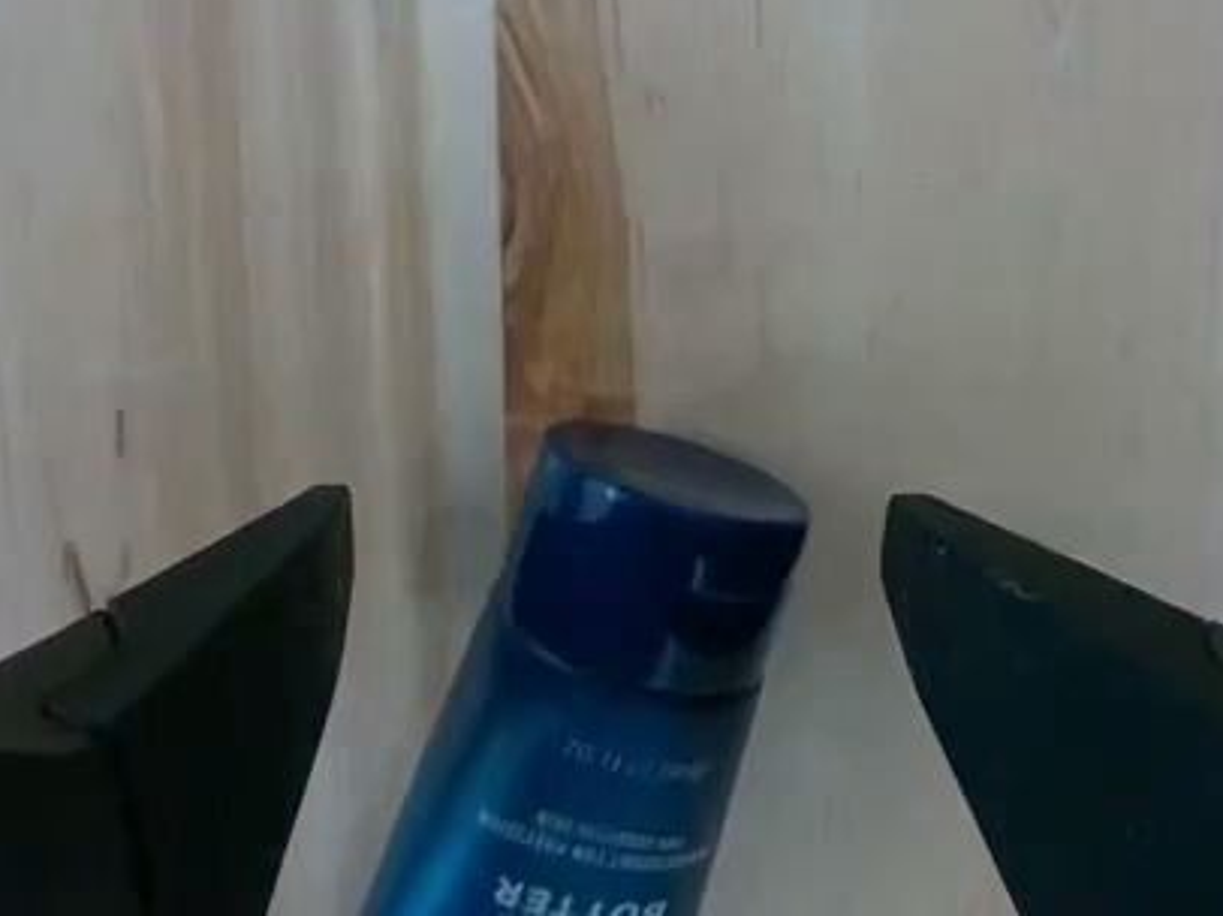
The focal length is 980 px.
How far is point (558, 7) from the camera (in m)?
0.116
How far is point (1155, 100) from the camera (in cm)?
12.2
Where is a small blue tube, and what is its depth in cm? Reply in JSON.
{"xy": [600, 676], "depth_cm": 10.0}
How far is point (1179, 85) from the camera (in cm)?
12.2
